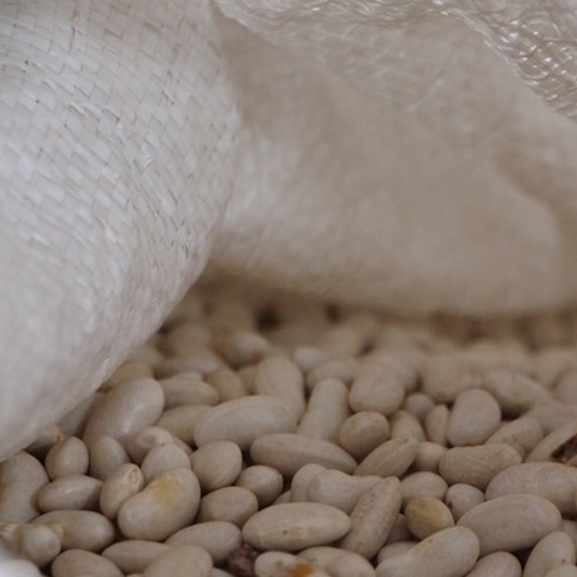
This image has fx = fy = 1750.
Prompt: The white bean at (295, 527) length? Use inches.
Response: 0.5 inches

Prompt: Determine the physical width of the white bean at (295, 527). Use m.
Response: 0.006 metres

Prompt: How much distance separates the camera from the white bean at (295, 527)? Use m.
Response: 0.220 metres

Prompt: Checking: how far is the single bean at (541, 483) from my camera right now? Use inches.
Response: 9.2 inches

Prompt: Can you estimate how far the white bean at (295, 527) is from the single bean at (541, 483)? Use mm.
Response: 34 millimetres

